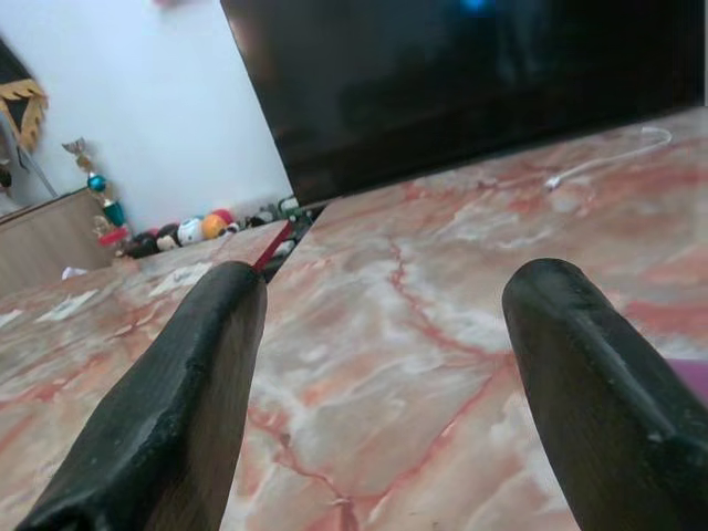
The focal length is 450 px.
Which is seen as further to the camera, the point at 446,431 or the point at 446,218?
the point at 446,218

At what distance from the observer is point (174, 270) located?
0.870m

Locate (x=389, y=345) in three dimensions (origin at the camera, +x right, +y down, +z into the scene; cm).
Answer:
(2.8, 7.0, 39.0)

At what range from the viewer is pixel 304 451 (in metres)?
0.310

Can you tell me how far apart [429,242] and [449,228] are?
42 mm

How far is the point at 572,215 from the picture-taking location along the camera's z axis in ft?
1.641

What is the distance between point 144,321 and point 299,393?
16.06 inches

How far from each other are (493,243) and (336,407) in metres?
0.268

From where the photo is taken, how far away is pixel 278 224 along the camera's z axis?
925 mm

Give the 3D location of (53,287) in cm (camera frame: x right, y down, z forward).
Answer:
(-74.8, 5.2, 109.2)

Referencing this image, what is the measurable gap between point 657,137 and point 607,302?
0.699m

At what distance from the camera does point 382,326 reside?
42.1cm

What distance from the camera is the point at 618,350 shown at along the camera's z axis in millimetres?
68

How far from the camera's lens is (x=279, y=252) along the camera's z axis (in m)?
0.843

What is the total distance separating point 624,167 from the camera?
574mm

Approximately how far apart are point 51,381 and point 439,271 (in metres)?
0.522

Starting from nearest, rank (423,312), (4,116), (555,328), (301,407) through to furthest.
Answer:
(555,328) → (301,407) → (423,312) → (4,116)

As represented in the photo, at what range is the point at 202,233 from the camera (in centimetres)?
152.6

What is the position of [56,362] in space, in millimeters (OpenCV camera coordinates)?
(-432, 139, 638)

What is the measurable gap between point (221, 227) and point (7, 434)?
41.14 inches

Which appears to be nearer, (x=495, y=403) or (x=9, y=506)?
(x=495, y=403)

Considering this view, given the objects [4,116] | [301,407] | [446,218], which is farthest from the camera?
[4,116]

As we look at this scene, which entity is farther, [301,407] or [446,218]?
[446,218]
